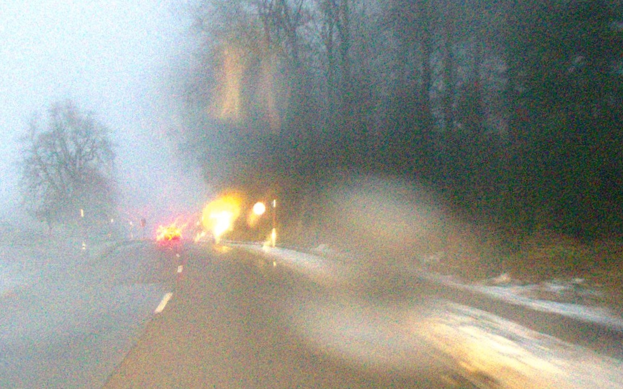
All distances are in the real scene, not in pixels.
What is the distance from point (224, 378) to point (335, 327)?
4.53 meters

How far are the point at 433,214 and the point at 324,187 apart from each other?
6.34 metres

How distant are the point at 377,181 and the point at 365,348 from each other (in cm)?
3027

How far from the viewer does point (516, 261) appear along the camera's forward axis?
2426 cm

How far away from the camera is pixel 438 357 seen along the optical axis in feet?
32.9

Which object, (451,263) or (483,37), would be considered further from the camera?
(451,263)

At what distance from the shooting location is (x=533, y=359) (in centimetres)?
904

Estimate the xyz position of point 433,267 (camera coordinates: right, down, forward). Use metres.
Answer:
(3.70, 2.09, 26.84)

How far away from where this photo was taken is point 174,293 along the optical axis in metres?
19.3

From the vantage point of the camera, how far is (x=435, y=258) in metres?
30.9

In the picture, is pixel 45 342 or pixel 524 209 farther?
pixel 524 209

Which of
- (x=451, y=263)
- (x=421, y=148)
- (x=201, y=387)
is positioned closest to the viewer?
(x=201, y=387)

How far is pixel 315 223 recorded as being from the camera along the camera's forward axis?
51.7 meters

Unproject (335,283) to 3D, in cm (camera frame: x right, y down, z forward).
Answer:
(56, 198, 2052)

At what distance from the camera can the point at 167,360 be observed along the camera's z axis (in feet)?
32.8

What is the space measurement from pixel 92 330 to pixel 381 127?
30.1m

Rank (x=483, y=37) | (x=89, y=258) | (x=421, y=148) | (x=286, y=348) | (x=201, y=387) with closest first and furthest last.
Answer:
(x=201, y=387), (x=286, y=348), (x=483, y=37), (x=89, y=258), (x=421, y=148)

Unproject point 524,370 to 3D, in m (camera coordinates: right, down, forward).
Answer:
(2.05, 1.62, 8.57)

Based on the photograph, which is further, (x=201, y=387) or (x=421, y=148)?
(x=421, y=148)

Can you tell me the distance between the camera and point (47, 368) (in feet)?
30.2

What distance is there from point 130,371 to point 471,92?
13.4m

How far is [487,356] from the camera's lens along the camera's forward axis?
9.54 metres

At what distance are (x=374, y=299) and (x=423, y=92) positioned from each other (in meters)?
27.2
